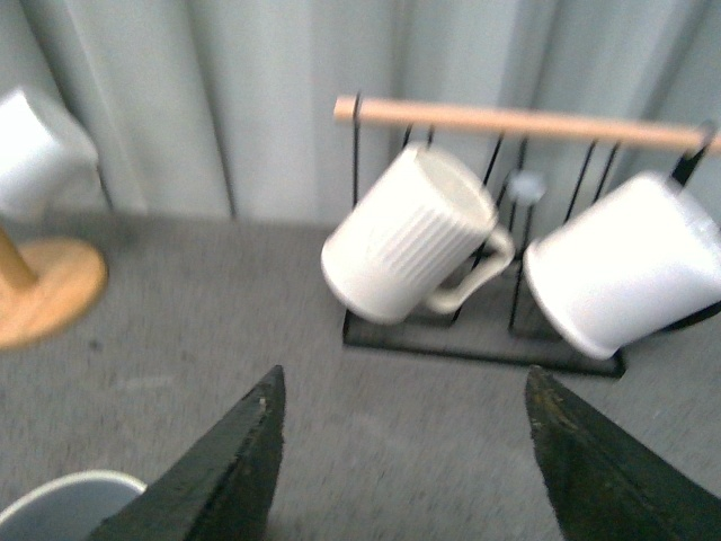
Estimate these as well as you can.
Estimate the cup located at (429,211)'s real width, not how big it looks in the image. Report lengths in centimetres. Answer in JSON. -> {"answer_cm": 11.9}
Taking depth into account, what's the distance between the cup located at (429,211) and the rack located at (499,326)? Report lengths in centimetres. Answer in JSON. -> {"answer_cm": 16.9}
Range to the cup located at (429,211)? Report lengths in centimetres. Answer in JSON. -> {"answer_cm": 25.3}
